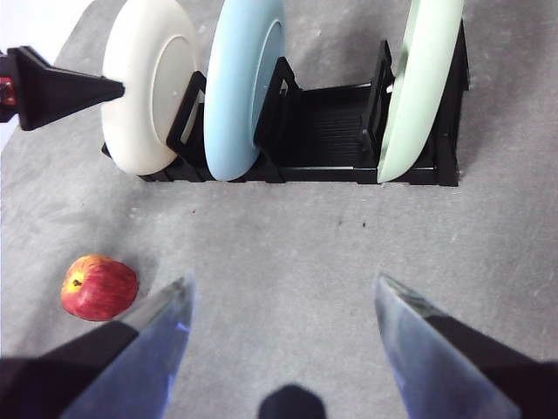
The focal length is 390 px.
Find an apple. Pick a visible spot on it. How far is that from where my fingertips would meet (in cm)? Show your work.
Where the fingertips would meet: pixel (285, 284), depth: about 13.4 cm
Apple: pixel (98, 286), depth: about 41.0 cm
Ahead = object depth - fingertip depth = 41.0 - 13.4 = 27.6 cm
Right of the fingertips: about -19.4 cm
Down from the fingertips: about 5.5 cm
Total distance = sqrt(ahead^2 + right^2 + down^2) = sqrt(27.6^2 + (-19.4)^2 + 5.5^2) = 34.2 cm
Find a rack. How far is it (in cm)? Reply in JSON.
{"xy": [331, 131], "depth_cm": 43.0}
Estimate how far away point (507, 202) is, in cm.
32.2
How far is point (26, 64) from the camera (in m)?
0.291
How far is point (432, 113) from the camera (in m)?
0.245
